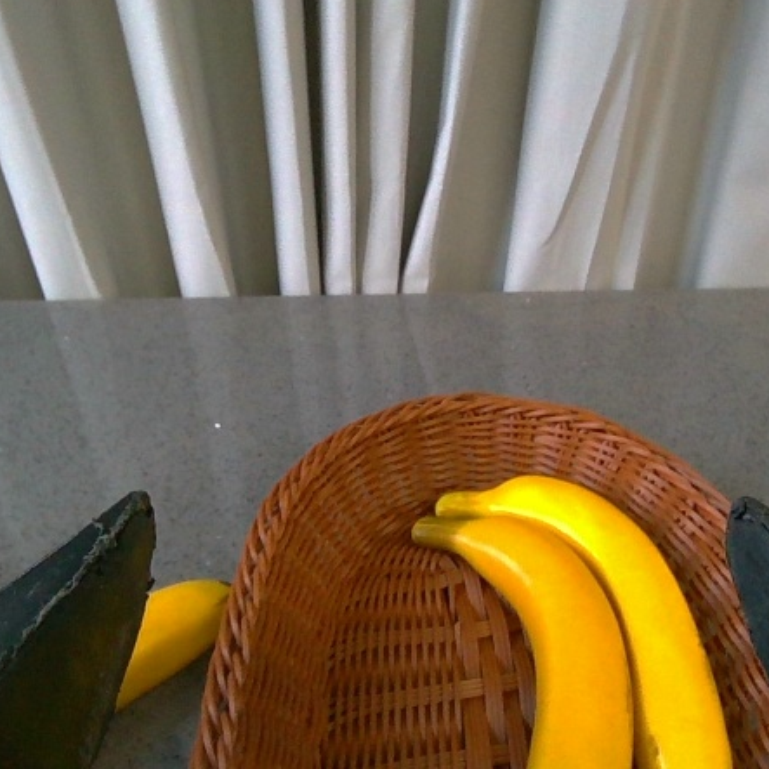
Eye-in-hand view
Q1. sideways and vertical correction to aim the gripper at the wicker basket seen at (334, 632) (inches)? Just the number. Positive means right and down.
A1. -1.3, 8.6

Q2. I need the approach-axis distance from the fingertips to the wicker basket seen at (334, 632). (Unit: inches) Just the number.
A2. 6.0

